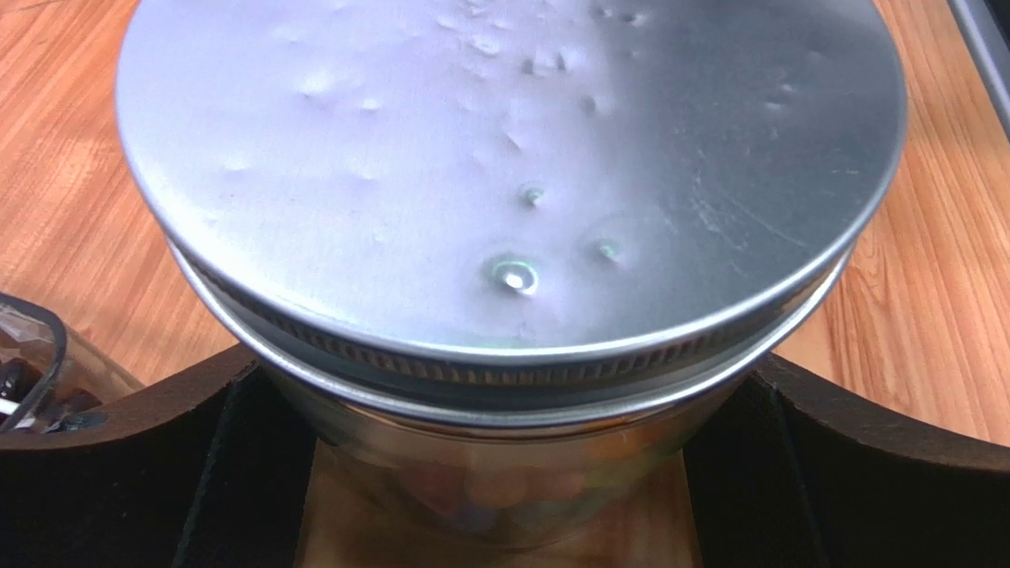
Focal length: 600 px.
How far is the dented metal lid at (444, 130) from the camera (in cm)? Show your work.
Actual span ≈ 7.6 cm
Edges: (119, 130), (904, 130)
Span in the image = 904 - 119 = 785 px
Distance from the camera = focal length × actual span / span in the image = 600 × 7.6 / 785 = 5.8 cm
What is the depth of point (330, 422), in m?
0.074
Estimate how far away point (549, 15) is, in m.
0.068
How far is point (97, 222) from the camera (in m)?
0.174
